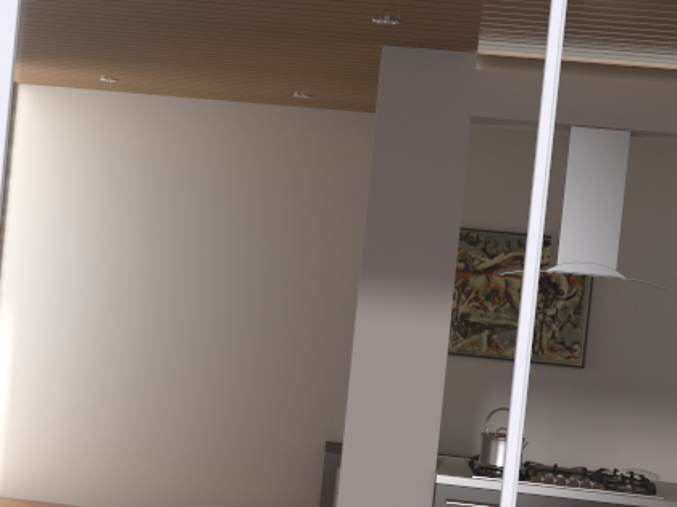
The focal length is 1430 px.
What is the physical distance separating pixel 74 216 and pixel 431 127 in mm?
3634

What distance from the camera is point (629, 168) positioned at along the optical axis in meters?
9.11

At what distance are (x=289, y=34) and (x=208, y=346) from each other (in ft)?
11.4

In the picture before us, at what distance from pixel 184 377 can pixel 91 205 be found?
1.27 metres

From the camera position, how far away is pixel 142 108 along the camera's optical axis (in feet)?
30.0

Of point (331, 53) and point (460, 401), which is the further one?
point (460, 401)

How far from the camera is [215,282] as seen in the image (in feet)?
29.9

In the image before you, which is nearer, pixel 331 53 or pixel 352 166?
pixel 331 53

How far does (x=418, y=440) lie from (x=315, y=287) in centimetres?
304

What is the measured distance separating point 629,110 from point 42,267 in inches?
172

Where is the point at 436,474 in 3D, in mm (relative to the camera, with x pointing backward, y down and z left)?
(-6134, 937, -409)

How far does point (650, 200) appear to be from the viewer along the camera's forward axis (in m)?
9.11

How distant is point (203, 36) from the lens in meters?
6.33

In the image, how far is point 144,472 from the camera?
360 inches

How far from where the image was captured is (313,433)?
9.12 meters

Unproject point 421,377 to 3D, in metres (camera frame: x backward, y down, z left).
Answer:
(-6.18, 0.53, -0.35)

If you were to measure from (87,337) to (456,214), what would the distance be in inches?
146

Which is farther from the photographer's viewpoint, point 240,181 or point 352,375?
point 240,181

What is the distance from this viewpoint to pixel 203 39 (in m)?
6.43

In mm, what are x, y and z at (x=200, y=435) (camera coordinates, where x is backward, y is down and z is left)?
(-9133, 1171, 884)

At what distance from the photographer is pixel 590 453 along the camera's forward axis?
29.9 ft
